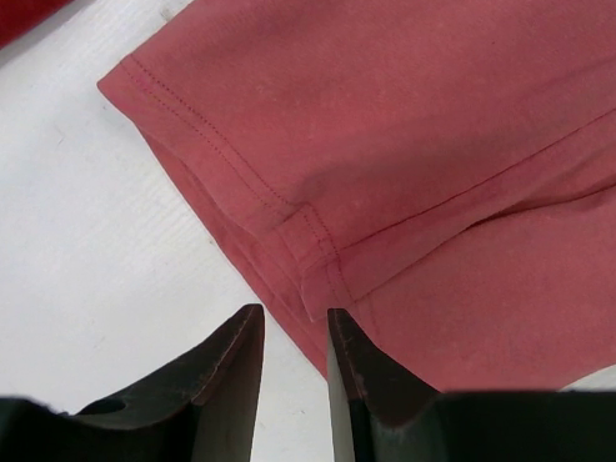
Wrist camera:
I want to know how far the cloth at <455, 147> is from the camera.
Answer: 19.7 centimetres
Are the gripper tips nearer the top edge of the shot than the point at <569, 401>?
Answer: yes
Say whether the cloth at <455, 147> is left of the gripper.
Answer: no
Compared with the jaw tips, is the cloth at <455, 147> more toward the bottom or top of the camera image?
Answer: top
